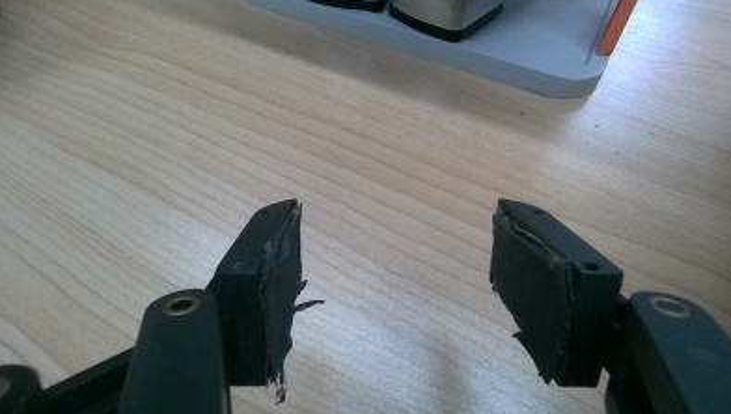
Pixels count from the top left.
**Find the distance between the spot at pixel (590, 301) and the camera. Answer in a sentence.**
The distance between the lens and the spot at pixel (590, 301) is 70 millimetres.

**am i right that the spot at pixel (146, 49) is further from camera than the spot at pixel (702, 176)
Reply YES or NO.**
YES

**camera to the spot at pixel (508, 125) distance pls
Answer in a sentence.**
Relative to the camera, the spot at pixel (508, 125) sits at a depth of 200 millimetres.

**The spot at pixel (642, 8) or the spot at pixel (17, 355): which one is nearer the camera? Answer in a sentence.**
Between the spot at pixel (642, 8) and the spot at pixel (17, 355), the one more in the foreground is the spot at pixel (17, 355).

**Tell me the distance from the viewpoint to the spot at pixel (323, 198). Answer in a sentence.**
The distance between the lens and the spot at pixel (323, 198) is 174 millimetres.

